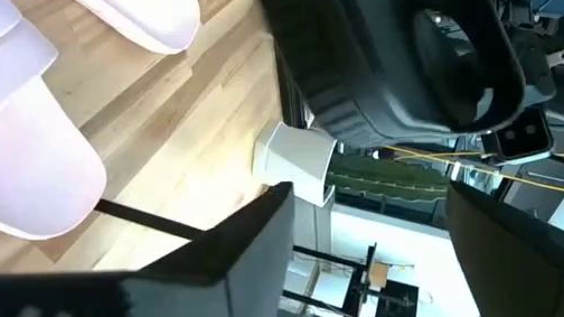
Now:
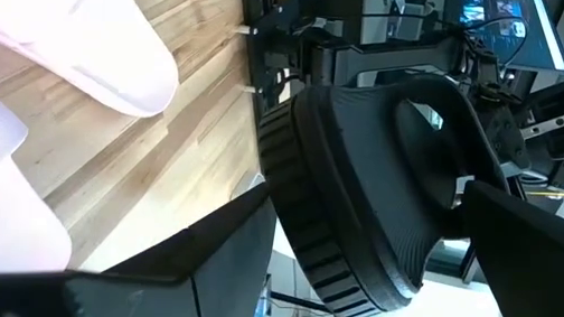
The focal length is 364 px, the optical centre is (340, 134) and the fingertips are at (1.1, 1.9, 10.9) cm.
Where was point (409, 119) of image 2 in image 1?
[429, 35]
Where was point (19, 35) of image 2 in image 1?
out of view
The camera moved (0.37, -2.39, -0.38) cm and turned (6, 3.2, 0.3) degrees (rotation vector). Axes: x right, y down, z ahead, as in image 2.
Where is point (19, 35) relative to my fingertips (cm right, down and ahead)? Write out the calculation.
Same point in image 1: out of view, so can't triangulate
Depth ≈ 21.3 cm
Right of the camera ≈ -19.1 cm
Down from the camera ≈ -5.9 cm
Offset = (right, down, depth) − fingertips = (-19.1, -5.9, 21.3) − (1.1, 1.9, 10.9) = (-20.2, -7.8, 10.4) cm
If I closed now, would that point be between the fingertips? no
